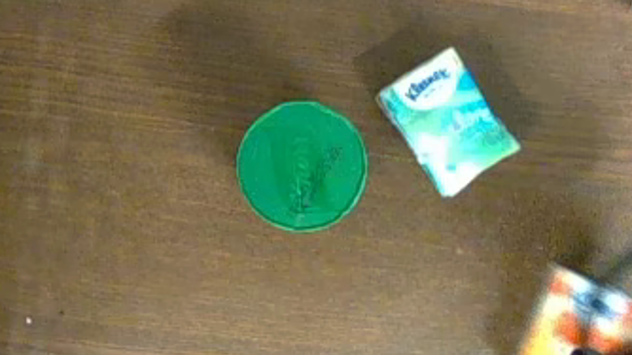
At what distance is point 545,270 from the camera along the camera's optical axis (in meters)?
0.40

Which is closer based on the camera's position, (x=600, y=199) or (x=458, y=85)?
(x=458, y=85)

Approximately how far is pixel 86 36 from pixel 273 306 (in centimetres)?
21.3

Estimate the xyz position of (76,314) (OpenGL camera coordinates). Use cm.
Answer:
(-15.5, -8.9, -38.5)

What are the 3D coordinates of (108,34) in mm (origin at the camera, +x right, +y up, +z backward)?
(-135, 93, -388)

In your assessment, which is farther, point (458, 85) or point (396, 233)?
point (396, 233)

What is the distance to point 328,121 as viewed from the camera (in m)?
0.31

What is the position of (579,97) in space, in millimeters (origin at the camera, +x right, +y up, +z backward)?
(166, 51, -405)

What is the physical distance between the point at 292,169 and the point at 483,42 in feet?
0.56

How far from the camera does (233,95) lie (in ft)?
1.29

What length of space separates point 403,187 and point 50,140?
230mm

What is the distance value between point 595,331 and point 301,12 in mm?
259

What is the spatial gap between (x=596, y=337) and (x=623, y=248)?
7.0 cm

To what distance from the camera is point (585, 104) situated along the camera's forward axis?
1.328 feet

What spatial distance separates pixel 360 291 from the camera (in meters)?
0.40

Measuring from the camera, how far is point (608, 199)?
1.328 ft

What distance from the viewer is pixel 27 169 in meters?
0.38

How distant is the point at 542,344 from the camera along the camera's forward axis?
1.271 feet

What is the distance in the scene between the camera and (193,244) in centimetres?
38.9

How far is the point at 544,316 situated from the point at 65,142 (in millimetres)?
321
